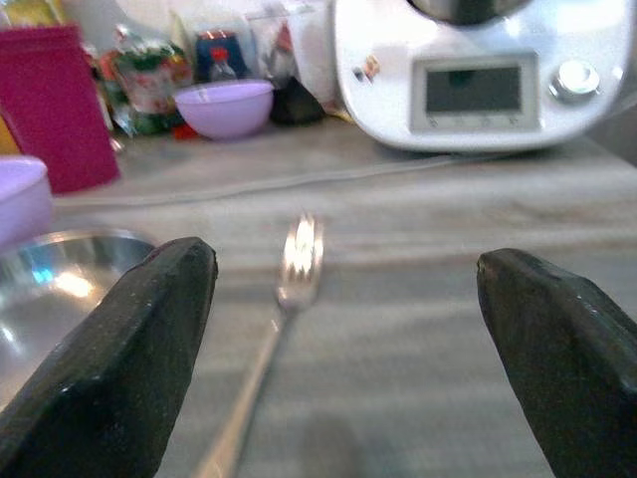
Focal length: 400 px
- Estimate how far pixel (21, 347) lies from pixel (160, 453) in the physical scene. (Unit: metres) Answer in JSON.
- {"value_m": 0.201}
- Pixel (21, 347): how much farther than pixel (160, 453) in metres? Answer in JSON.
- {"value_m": 0.149}
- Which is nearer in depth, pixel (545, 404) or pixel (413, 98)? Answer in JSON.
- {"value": "pixel (545, 404)"}
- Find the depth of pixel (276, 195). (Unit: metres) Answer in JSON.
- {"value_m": 0.376}
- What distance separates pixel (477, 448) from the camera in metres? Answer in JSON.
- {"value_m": 0.146}
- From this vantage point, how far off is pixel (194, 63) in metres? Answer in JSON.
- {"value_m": 0.639}
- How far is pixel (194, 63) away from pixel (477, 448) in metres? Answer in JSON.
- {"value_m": 0.654}
